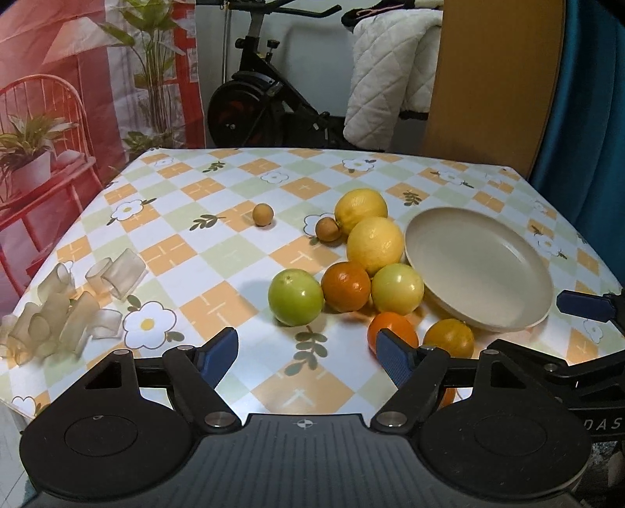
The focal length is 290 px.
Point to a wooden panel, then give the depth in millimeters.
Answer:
(492,86), 497 millimeters

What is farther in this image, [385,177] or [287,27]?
[287,27]

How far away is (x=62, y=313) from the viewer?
0.688ft

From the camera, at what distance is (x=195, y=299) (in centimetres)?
26.6

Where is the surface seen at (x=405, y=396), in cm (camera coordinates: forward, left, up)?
(7.0, -2.7, -3.5)

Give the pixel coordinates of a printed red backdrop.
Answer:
[78,78]

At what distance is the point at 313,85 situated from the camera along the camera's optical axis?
4.167 ft

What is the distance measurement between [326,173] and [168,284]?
12.02 inches

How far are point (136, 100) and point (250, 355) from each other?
967 mm

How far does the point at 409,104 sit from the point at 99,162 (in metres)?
1.01

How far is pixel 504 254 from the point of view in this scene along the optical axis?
1.022 feet

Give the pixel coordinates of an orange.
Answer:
(394, 321)

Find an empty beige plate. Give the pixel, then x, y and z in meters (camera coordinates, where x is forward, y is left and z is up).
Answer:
(479, 270), at (0.298, -0.201, -0.006)

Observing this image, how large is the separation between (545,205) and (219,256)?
24.27 inches

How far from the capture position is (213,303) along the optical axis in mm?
264

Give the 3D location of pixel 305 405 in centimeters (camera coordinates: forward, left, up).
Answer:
(19.7, 0.0, -10.2)

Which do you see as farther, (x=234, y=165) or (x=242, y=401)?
(x=234, y=165)

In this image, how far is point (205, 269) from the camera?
295mm

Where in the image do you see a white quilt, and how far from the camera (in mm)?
(391,78), 706 mm

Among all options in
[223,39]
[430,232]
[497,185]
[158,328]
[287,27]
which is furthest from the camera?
[223,39]

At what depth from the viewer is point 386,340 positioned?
0.13 metres

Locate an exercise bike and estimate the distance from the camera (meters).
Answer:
(266, 102), 1.111 meters

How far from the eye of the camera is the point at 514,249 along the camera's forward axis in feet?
1.02
